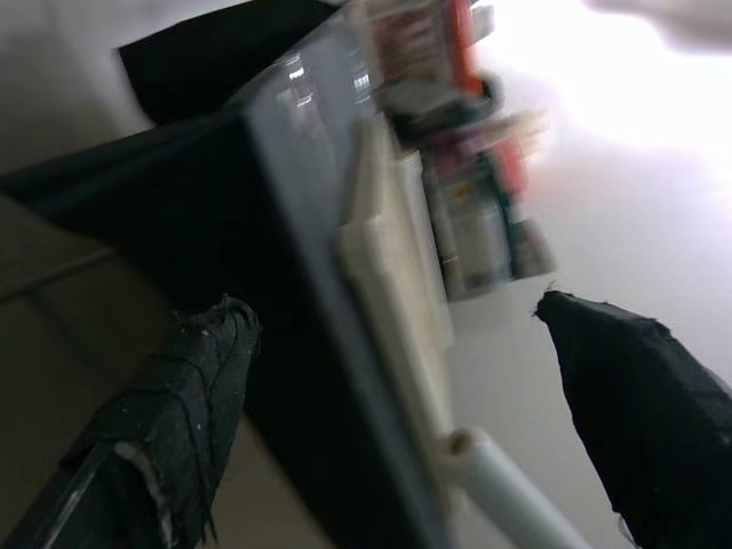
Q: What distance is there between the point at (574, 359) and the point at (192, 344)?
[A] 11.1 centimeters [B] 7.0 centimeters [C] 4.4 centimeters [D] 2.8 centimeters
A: [B] 7.0 centimeters
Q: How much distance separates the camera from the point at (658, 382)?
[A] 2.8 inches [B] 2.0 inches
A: [A] 2.8 inches
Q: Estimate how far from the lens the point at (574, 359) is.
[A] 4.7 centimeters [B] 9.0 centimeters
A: [B] 9.0 centimeters
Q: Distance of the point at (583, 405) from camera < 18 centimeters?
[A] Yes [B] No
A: [A] Yes
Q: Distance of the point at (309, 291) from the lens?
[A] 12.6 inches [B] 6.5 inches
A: [A] 12.6 inches
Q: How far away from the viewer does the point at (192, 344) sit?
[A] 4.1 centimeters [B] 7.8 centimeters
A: [B] 7.8 centimeters
